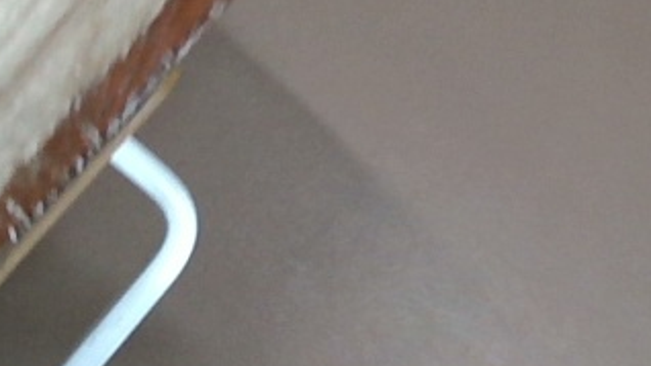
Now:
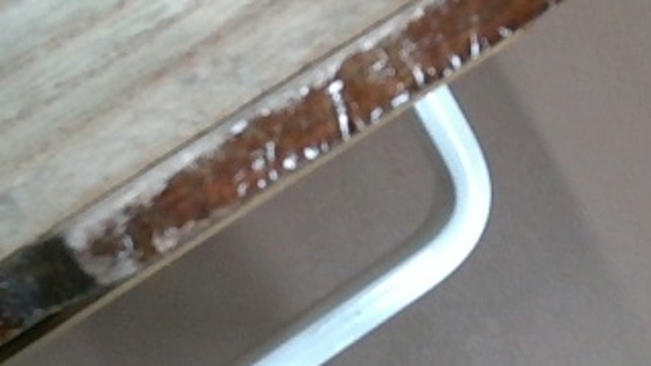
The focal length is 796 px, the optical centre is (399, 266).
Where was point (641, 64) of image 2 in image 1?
[365, 12]
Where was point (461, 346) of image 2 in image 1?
[281, 290]
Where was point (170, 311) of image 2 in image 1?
[22, 335]
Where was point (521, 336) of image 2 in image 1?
[329, 267]
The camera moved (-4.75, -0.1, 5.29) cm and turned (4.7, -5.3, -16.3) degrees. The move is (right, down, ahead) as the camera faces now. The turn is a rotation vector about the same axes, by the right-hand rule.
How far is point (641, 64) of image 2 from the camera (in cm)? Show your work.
Same point in image 1: (365, 12)
Lens distortion: small
Without the rotation = (365, 12) rotated by (-4.7, 5.3, 16.3) degrees = (500, 92)
Shift in x = 500 - 641 = -141 px
Pixels from centre = 500 - 399 = 101 px
Depth = (focal length × move right - pixels from centre × move ahead) / shift = (796 × (-4.75) - 101 × 5.29) / (-141) = (-3781 - 534.29) / (-141) = -4315.29 / (-141) = 30.6 cm
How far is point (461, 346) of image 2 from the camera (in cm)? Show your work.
Same point in image 1: (281, 290)
Lens distortion: small
Without the rotation = (281, 290) rotated by (-4.7, 5.3, 16.3) degrees = (343, 331)
Shift in x = 343 - 461 = -118 px
Pixels from centre = 343 - 399 = -56 px
Depth = (focal length × move right - pixels from centre × move ahead) / shift = (796 × (-4.75) - (-56) × 5.29) / (-118) = (-3781 - (-296.24)) / (-118) = -3484.76 / (-118) = 29.5 cm
